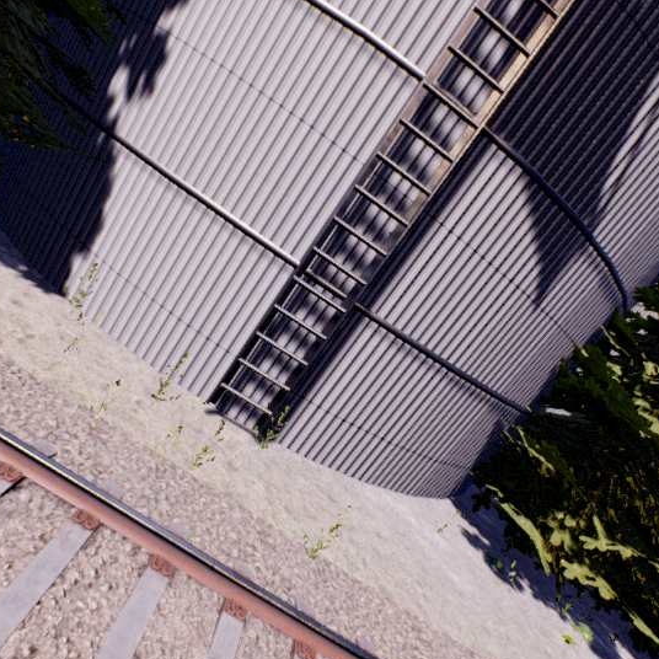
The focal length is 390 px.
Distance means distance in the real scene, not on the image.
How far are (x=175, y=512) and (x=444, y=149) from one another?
5.88m

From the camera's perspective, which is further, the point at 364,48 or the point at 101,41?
the point at 101,41

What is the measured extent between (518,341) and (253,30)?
6695 millimetres

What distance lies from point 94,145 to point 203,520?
6142 mm

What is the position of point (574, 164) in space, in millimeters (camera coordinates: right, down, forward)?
(3715, -2518, 6291)

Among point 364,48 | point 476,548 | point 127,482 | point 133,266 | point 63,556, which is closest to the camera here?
point 63,556

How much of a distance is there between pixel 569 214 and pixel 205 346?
246 inches

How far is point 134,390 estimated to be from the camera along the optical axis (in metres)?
5.61

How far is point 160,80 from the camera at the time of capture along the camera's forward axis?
5977 mm

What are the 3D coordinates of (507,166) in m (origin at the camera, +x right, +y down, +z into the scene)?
(2.61, -2.41, 6.04)

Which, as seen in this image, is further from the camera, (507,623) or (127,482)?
(507,623)

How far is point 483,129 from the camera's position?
5.80 meters

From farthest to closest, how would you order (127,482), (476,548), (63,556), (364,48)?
1. (476,548)
2. (364,48)
3. (127,482)
4. (63,556)

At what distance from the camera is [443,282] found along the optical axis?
647 centimetres

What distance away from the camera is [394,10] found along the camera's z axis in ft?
17.7

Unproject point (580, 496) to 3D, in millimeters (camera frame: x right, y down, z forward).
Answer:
(5215, 3488, 8572)

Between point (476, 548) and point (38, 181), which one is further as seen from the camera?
point (476, 548)

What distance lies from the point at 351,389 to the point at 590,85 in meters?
5.67

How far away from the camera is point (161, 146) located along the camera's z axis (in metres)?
6.01

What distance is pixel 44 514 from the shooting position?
317 centimetres

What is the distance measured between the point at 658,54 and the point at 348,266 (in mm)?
5290

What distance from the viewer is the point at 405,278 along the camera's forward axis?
20.8 ft

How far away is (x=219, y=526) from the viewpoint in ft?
14.1
